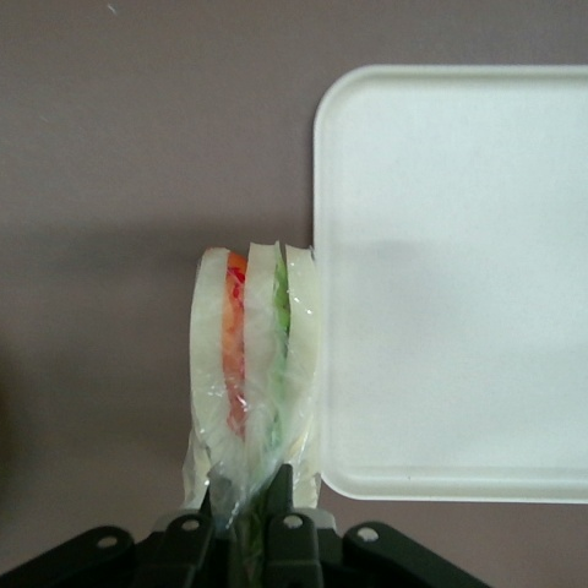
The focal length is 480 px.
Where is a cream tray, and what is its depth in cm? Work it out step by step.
Position in the image: (510, 282)
Edges: (509, 67), (509, 501)
Span in pixels = 501 - 67 = 434 px
True span: about 27.7 cm
Depth = focal length * true span / span in pixels = 480 * 27.7 / 434 = 30.6 cm
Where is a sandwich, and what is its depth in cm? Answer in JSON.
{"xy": [254, 355], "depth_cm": 15.5}
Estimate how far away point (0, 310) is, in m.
0.306
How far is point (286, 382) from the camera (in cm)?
15.2
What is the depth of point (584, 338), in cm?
29.8
